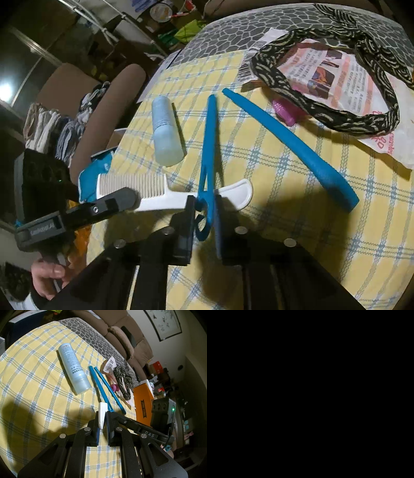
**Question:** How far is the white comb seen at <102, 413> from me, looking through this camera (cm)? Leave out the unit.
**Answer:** 10.5

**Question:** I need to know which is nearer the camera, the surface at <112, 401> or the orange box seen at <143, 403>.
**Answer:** surface at <112, 401>

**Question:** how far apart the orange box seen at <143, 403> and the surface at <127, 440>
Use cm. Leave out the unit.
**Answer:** 36.2

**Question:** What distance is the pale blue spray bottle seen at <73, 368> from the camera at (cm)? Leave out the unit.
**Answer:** 14.1

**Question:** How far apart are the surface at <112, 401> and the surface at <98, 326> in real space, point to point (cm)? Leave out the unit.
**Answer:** 93.1

